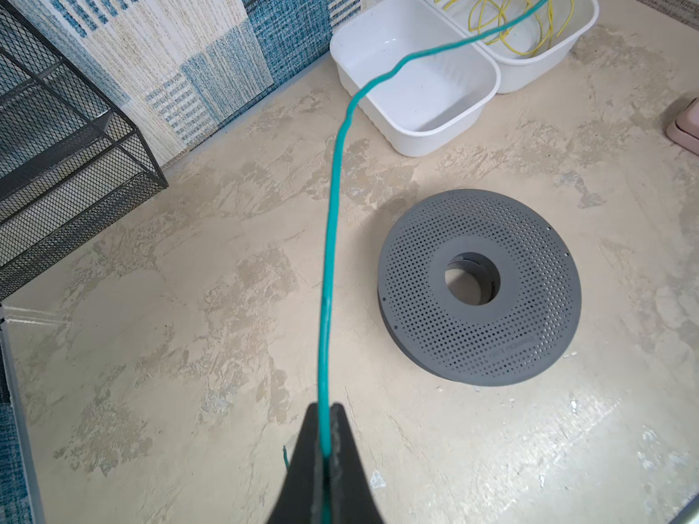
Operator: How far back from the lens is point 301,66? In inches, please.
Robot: Roughly 21.7 inches from the viewpoint.
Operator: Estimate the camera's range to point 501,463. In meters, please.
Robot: It's about 0.331 meters away.
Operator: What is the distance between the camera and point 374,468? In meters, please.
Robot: Point 374,468 sits about 0.339 meters away.
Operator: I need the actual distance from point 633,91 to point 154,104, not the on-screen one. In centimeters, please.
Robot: 71.3 centimeters
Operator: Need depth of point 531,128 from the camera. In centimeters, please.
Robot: The depth is 44.5 centimeters.
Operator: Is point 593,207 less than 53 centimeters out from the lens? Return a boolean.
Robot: true
